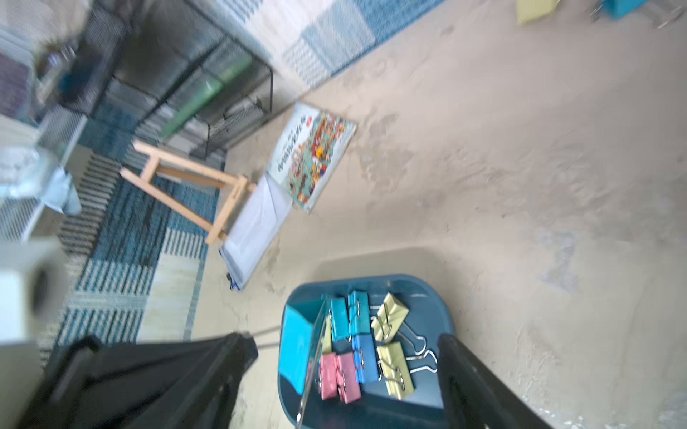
Please work out how wide the yellow clip at column 392, row 311 is. In cm, please. Roughly is fine. Format: JSON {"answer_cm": 3}
Give me the depth of the blue clip at column 363, row 343. In cm, please. Roughly is fine. Format: JSON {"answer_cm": 33}
how big is the yellow clip at column 392, row 311 lengthwise
In cm, please. Roughly is fine. Format: JSON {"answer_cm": 6}
depth of the yellow clip at column 392, row 311
In cm, please. Roughly is fine. Format: JSON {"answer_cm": 31}
